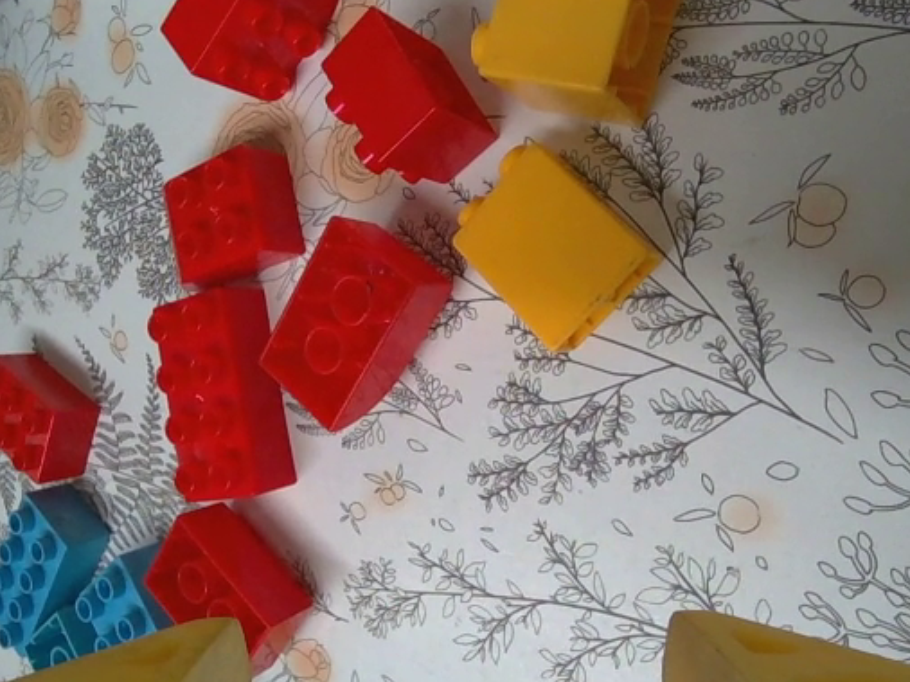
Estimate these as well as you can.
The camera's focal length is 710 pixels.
The vertical direction in the image that takes the gripper away from the yellow brick located at 576,36 is down.
The gripper lines up with the yellow lego located at 556,252 by moving to the right.
For the yellow brick located at 576,36 versus the yellow lego located at 556,252 in the camera frame, the vertical direction is up.
The yellow brick located at 576,36 is, relative to the gripper in this image, on the right.
